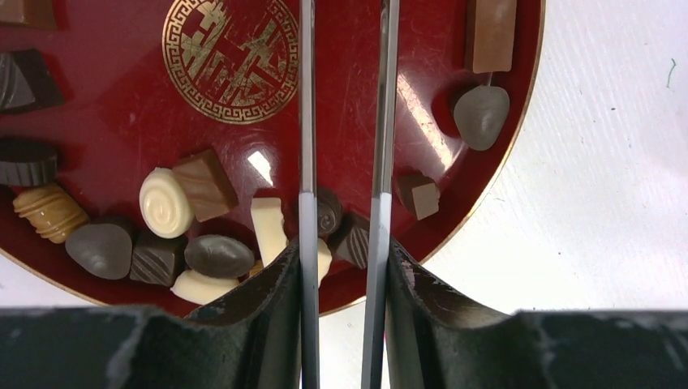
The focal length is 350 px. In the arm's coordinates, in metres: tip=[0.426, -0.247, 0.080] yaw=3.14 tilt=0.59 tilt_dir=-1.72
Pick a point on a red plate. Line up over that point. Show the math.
Red plate: at (139, 117)
Spot straight below the gripper: (336, 200)
Error right in the picture ≈ -0.101 m
Error up in the picture ≈ 0.048 m
Picture right, in the arm's axes = (cos(yaw), sin(yaw)) = (cos(3.14), sin(3.14)) = (-1.000, 0.002)
Picture up, in the arm's axes = (-sin(yaw), cos(yaw)) = (-0.002, -1.000)
Move = error right × picture right + error up × picture up = -0.101 × (-1.000, 0.002) + 0.048 × (-0.002, -1.000) = (0.101, -0.048) m
Target = tip + move = (0.426, -0.247) + (0.101, -0.048) = (0.527, -0.295) m
Length of the move = √(0.101² + (-0.048)²) = 0.112 m
Lined up before moving (within 0.02 m)? 0.112 ≥ 0.02, so no
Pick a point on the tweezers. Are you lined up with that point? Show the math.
Tweezers: at (380, 200)
Spot straight below the gripper: (336, 200)
Error right in the picture ≈ 0.009 m
Error up in the picture ≈ 0.028 m
Picture right, in the arm's axes = (cos(yaw), sin(yaw)) = (cos(3.14), sin(3.14)) = (-1.000, 0.002)
Picture up, in the arm's axes = (-sin(yaw), cos(yaw)) = (-0.002, -1.000)
Move = error right × picture right + error up × picture up = 0.009 × (-1.000, 0.002) + 0.028 × (-0.002, -1.000) = (-0.009, -0.028) m
Target = tip + move = (0.426, -0.247) + (-0.009, -0.028) = (0.417, -0.275) m
Length of the move = √((-0.009)² + (-0.028)²) = 0.029 m
Lined up (within 0.02 m)? 0.029 ≥ 0.02, so no
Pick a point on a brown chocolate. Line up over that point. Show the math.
Brown chocolate: at (199, 172)
Spot straight below the gripper: (336, 200)
Error right in the picture ≈ -0.070 m
Error up in the picture ≈ 0.021 m
Picture right, in the arm's axes = (cos(yaw), sin(yaw)) = (cos(3.14), sin(3.14)) = (-1.000, 0.002)
Picture up, in the arm's axes = (-sin(yaw), cos(yaw)) = (-0.002, -1.000)
Move = error right × picture right + error up × picture up = -0.070 × (-1.000, 0.002) + 0.021 × (-0.002, -1.000) = (0.070, -0.021) m
Target = tip + move = (0.426, -0.247) + (0.070, -0.021) = (0.496, -0.268) m
Length of the move = √(0.070² + (-0.021)²) = 0.073 m
Lined up before moving (within 0.02 m)? 0.073 ≥ 0.02, so no
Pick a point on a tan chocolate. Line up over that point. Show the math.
Tan chocolate: at (44, 204)
Spot straight below the gripper: (336, 200)
Error right in the picture ≈ -0.150 m
Error up in the picture ≈ 0.007 m
Picture right, in the arm's axes = (cos(yaw), sin(yaw)) = (cos(3.14), sin(3.14)) = (-1.000, 0.002)
Picture up, in the arm's axes = (-sin(yaw), cos(yaw)) = (-0.002, -1.000)
Move = error right × picture right + error up × picture up = -0.150 × (-1.000, 0.002) + 0.007 × (-0.002, -1.000) = (0.150, -0.007) m
Target = tip + move = (0.426, -0.247) + (0.150, -0.007) = (0.576, -0.254) m
Length of the move = √(0.150² + (-0.007)²) = 0.150 m
Lined up before moving (within 0.02 m)? 0.150 ≥ 0.02, so no
